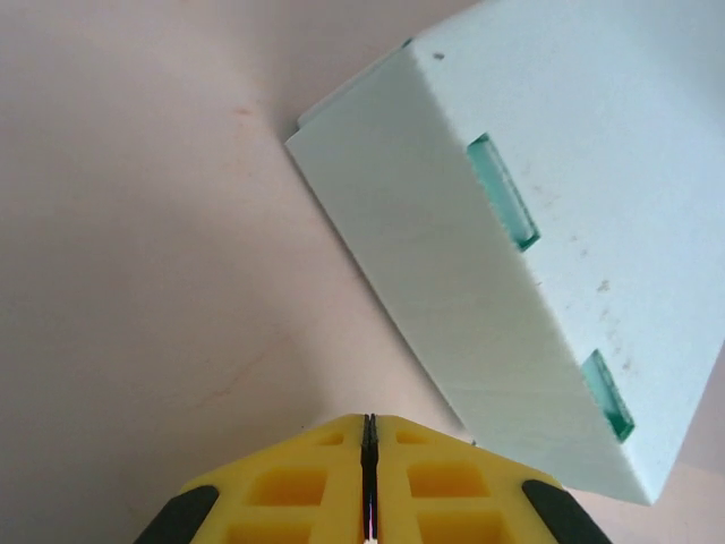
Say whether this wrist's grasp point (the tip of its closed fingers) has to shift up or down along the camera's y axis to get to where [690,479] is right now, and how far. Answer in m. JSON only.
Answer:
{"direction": "down", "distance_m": 0.071}

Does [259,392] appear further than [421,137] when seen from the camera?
Yes

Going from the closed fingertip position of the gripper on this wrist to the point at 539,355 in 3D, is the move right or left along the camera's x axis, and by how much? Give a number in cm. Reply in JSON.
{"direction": "right", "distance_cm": 3.2}

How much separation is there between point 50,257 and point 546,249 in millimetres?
84

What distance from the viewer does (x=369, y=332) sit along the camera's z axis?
11.0cm

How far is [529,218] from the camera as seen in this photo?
0.08 metres

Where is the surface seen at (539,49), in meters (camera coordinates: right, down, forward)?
(0.033, -0.042, 0.083)

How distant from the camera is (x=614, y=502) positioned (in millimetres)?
179

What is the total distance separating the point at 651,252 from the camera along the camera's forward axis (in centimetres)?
9.8

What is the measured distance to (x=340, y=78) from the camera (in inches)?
4.18

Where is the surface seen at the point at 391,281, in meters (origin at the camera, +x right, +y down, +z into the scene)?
(0.006, 0.002, 0.101)

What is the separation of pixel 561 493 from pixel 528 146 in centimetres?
5.5

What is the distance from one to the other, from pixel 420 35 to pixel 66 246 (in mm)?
67

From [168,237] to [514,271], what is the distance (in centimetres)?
6.3

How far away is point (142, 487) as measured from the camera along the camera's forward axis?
0.262 feet

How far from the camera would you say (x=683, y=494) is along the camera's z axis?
0.718 ft

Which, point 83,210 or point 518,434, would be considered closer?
point 83,210

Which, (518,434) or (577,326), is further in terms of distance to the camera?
(518,434)

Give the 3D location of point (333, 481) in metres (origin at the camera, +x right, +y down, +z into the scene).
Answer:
(-0.004, 0.031, 0.066)

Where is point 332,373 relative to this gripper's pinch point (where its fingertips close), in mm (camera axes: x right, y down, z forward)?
(-9, -11, 10)

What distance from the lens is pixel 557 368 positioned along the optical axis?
8.3cm

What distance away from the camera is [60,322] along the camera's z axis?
0.07 meters

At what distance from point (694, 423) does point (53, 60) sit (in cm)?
29.6

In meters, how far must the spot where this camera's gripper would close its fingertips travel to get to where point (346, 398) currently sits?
0.01

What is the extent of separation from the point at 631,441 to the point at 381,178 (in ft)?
0.23
